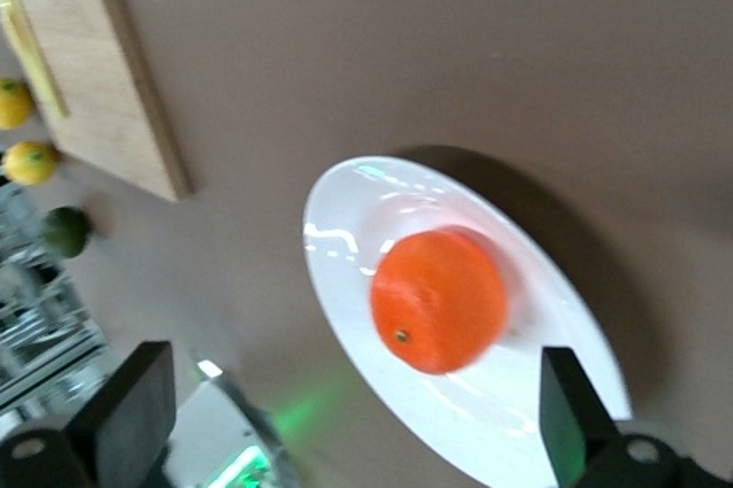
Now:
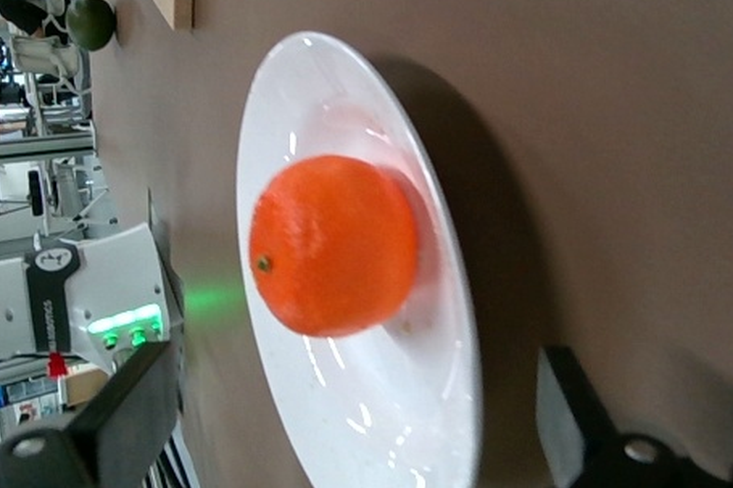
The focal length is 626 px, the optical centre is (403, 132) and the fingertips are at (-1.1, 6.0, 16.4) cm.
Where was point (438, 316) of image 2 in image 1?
[537, 311]
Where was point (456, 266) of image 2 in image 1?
[545, 262]
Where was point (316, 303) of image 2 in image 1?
[455, 342]
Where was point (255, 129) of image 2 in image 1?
[320, 248]
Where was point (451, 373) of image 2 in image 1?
[565, 345]
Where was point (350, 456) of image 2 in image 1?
[517, 452]
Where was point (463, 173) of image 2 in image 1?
[514, 202]
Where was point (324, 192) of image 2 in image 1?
[422, 264]
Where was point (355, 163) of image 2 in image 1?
[426, 234]
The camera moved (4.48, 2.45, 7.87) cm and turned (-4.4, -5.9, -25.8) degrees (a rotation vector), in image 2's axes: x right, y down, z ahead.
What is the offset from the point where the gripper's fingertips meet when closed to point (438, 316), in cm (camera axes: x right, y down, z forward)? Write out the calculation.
In image 1: (537, 311)
Lens distortion: small
Without the rotation = (537, 311) rotated by (4.4, 5.9, 25.8) degrees = (519, 319)
Shift in x = 519 - 438 = 81 px
Pixels from centre = 519 - 403 = 116 px
Depth = (focal length * move right - pixels from centre * move ahead) / shift = (626 * 4.48 - 116 * 7.87) / 81 = (2804.48 - 912.92) / 81 = 1891.56 / 81 = 23.4 cm
Right of the camera = (x - centre x) * depth / focal length = (438 - 403) * 23.4 / 626 = 1.3 cm
Down from the camera = (y - centre y) * depth / focal length = (316 - 132) * 23.4 / 626 = 6.9 cm
From the fingertips = (right, down, depth) - fingertips = (1.3, 6.9, 23.4) - (-1.1, 6.0, 16.4) = (2.4, 0.9, 7.0) cm
Between the fingers? no
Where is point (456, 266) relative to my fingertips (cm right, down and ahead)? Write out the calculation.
In image 1: (545, 262)
Lens distortion: small
Without the rotation = (545, 262) rotated by (4.4, 5.9, 25.8) degrees = (548, 280)
Shift in x = 548 - 456 = 92 px
Pixels from centre = 548 - 403 = 145 px
Depth = (focal length * move right - pixels from centre * move ahead) / shift = (626 * 4.48 - 145 * 7.87) / 92 = (2804.48 - 1141.15) / 92 = 1663.33 / 92 = 18.1 cm
Right of the camera = (x - centre x) * depth / focal length = (456 - 403) * 18.1 / 626 = 1.5 cm
Down from the camera = (y - centre y) * depth / focal length = (266 - 132) * 18.1 / 626 = 3.9 cm
From the fingertips = (right, down, depth) - fingertips = (1.5, 3.9, 18.1) - (-1.1, 6.0, 16.4) = (2.6, -2.1, 1.7) cm
Between the fingers? no
